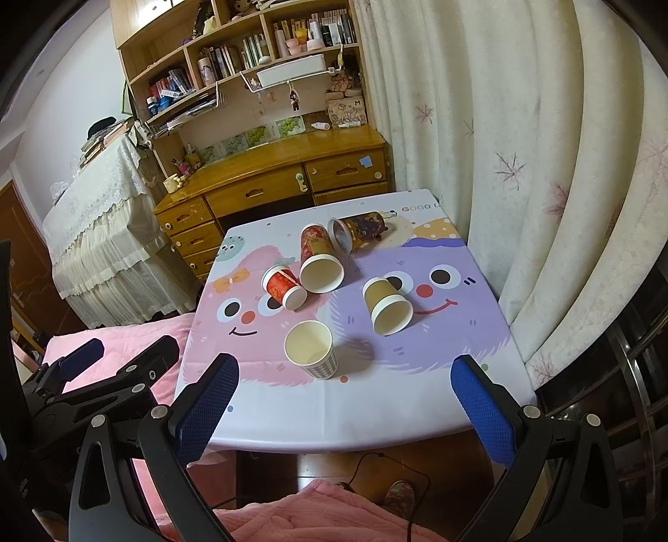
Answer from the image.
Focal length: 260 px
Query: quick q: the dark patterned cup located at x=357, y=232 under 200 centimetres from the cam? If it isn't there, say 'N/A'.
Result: yes
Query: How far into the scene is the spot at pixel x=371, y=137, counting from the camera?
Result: 137.1 centimetres
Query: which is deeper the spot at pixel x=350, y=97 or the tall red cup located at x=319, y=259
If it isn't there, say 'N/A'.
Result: the spot at pixel x=350, y=97
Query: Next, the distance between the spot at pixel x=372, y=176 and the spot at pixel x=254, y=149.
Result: 103.5 centimetres
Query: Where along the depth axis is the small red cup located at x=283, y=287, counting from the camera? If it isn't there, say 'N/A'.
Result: 62.0 centimetres
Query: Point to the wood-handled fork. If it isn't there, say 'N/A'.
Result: N/A
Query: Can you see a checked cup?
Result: yes
